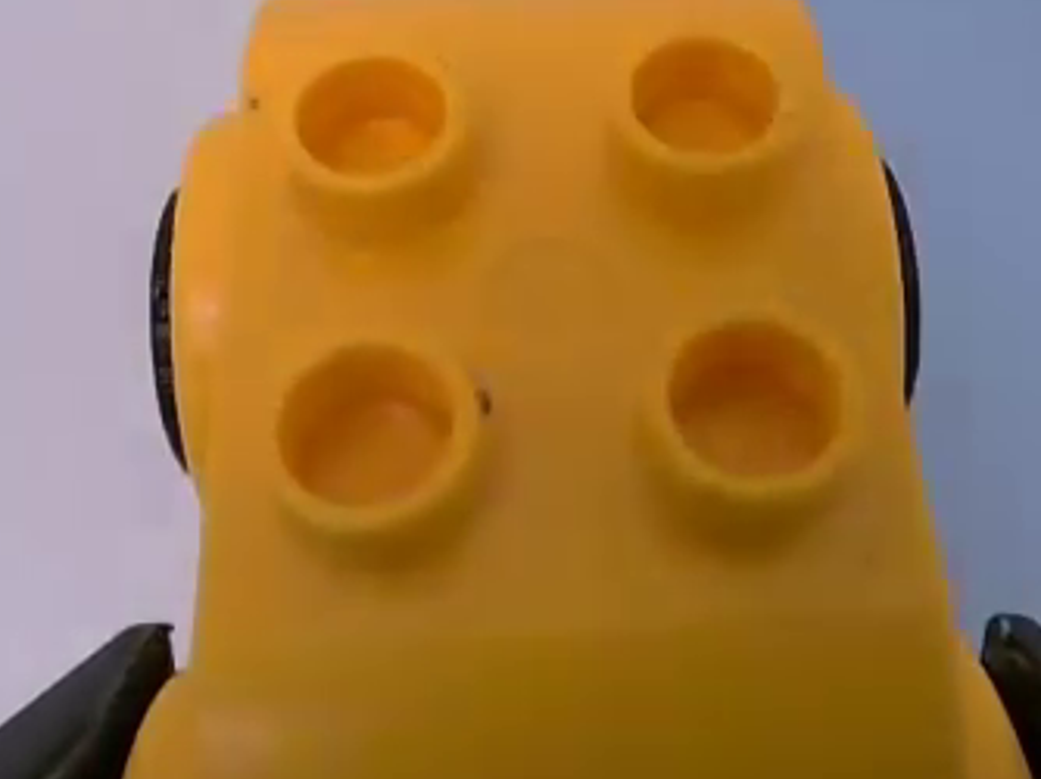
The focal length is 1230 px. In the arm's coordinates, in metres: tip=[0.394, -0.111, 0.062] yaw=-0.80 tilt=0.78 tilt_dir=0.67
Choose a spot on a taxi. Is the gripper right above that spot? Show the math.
Taxi: pixel (559, 481)
Spot straight below the gripper: (586, 693)
Offset right in the picture ≈ -0.004 m
Offset up in the picture ≈ 0.013 m
Picture right, in the arm's axes = (cos(yaw), sin(yaw)) = (cos(-0.80), sin(-0.80)) = (0.697, -0.717)
Picture up, in the arm's axes = (-sin(yaw), cos(yaw)) = (0.717, 0.697)
Move = offset right * picture right + offset up * picture up = -0.004 * (0.697, -0.717) + 0.013 * (0.717, 0.697) = (0.007, 0.012) m
Target = tip + move = (0.394, -0.111) + (0.007, 0.012) = (0.401, -0.099) m
Distance to move = sqrt(0.007^2 + 0.012^2) = 0.014 m
Lined up (within 0.02 m)? 0.014 < 0.02, so yes
